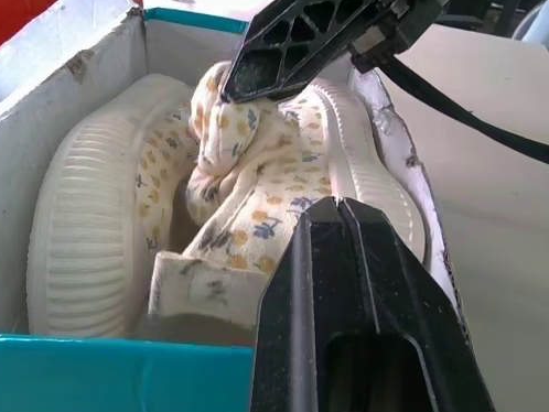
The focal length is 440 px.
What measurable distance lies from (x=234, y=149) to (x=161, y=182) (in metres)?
0.03

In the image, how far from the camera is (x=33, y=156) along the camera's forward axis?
0.490 feet

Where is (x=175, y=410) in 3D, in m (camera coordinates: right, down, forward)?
(-0.020, 0.042, 0.090)

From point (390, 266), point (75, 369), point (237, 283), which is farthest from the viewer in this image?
point (237, 283)

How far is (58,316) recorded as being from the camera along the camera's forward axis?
128mm

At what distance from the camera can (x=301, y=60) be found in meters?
0.15

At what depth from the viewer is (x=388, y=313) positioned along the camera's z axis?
0.197 ft

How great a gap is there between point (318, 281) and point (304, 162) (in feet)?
0.32

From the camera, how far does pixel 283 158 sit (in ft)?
0.53

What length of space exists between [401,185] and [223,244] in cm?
6.9

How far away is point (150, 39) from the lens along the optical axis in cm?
23.9

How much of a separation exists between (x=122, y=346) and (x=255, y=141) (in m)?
0.09

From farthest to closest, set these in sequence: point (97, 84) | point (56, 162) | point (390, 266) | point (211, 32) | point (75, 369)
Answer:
point (211, 32), point (97, 84), point (56, 162), point (75, 369), point (390, 266)

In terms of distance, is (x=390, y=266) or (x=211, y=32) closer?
(x=390, y=266)

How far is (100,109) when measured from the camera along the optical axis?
6.93 inches

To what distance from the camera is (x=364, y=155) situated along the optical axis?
163 millimetres

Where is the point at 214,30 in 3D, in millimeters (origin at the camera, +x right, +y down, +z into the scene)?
(-33, -97, 237)

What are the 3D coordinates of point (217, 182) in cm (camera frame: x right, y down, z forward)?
(-2.0, -0.9, 15.9)

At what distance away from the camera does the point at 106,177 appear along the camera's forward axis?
0.14m

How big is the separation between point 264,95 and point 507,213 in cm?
19.8

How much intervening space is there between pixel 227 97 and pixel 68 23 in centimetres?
14.9

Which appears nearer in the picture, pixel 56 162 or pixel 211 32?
pixel 56 162
